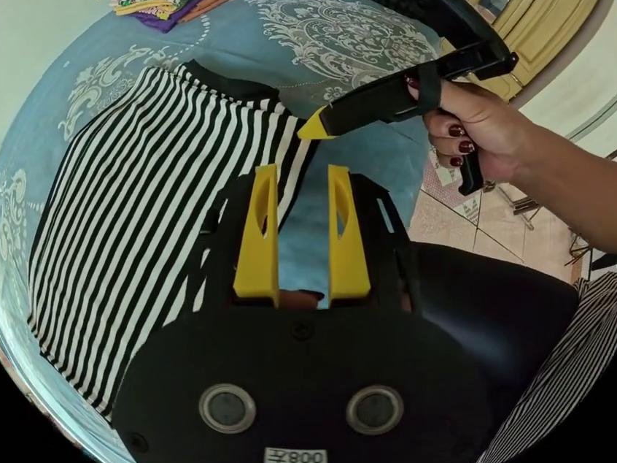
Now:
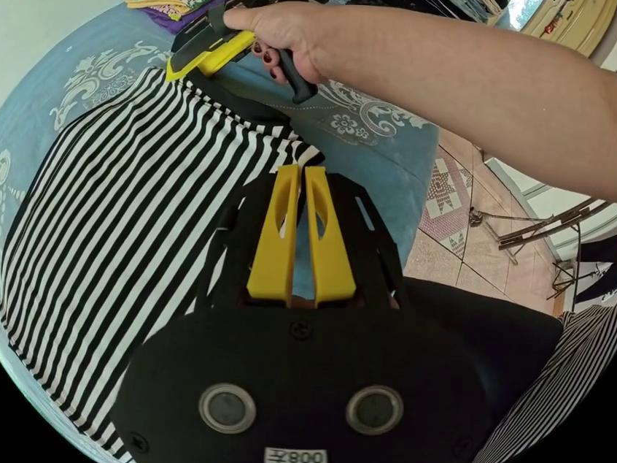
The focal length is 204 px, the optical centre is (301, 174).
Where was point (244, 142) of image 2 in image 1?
[239, 122]
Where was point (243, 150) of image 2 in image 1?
[239, 130]
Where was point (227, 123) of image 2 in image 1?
[223, 106]
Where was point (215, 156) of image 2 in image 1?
[216, 139]
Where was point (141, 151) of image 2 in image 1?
[149, 145]
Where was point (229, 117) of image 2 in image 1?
[224, 100]
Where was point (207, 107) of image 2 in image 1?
[204, 95]
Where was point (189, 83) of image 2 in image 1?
[188, 75]
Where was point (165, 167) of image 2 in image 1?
[172, 156]
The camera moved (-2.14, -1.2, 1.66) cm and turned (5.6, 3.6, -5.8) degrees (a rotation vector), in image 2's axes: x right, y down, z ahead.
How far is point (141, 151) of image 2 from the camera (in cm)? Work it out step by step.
Same point in image 1: (149, 145)
Lens distortion: too large to triangulate
Depth: about 24.2 cm
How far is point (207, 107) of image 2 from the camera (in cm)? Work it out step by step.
Same point in image 1: (204, 95)
Lens distortion: too large to triangulate
Depth: about 28.3 cm
